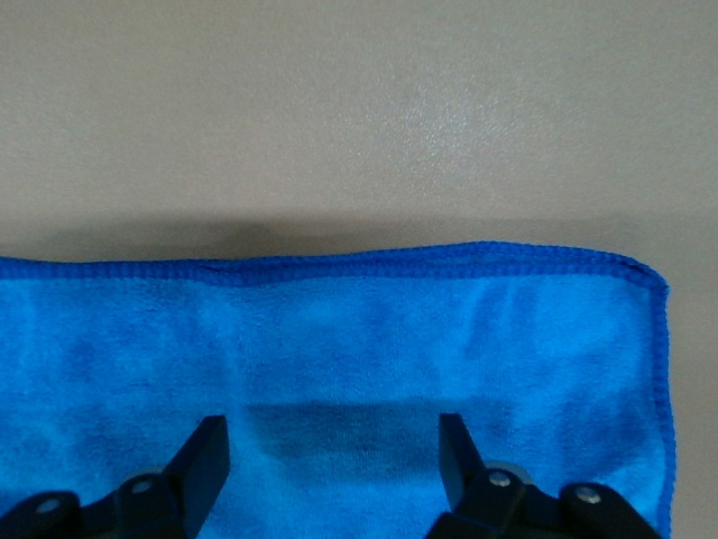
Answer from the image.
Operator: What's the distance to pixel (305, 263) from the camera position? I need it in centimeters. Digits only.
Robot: 14.9
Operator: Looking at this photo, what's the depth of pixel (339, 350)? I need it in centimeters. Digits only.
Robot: 15.3
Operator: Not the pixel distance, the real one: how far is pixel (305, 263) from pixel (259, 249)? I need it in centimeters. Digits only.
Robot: 1.8
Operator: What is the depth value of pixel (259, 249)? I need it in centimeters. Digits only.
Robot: 15.4
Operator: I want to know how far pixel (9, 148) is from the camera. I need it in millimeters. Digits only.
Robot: 144
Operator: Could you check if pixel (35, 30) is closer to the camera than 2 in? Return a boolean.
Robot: False
